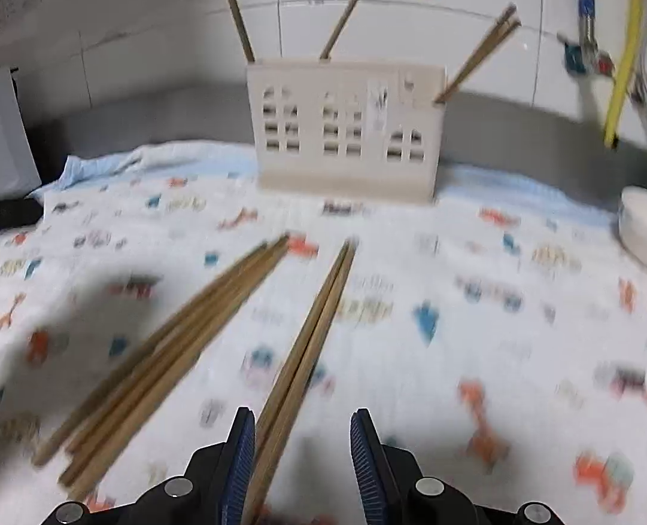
- Estimate how far the spot at [410, 197] lies from the spot at [492, 302] in the physical scene. In mm, please. Number only.
= 160
- Estimate how far from the lens the spot at [386, 47] is. In mm, please. Number only.
= 408
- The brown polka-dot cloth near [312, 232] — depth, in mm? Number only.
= no brown polka-dot cloth in view
- Camera distance of the patterned cloth near [480, 339], in mm? Number only.
= 220
